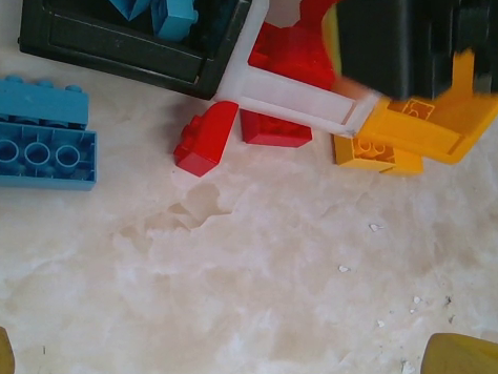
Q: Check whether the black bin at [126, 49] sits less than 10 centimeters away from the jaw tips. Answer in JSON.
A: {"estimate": false}
